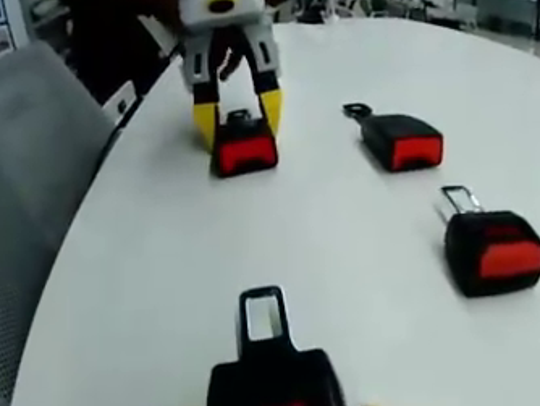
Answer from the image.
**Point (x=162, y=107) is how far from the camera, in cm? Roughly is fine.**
50 centimetres.

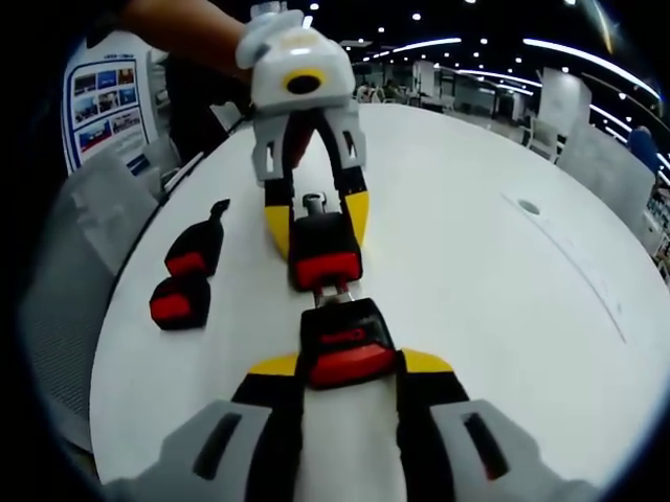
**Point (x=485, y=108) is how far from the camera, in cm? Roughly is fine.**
378 centimetres.

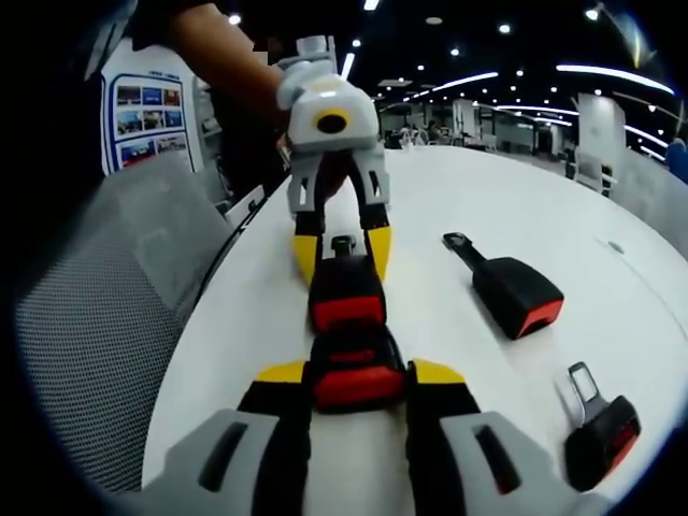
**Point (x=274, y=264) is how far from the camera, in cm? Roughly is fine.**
24 centimetres.

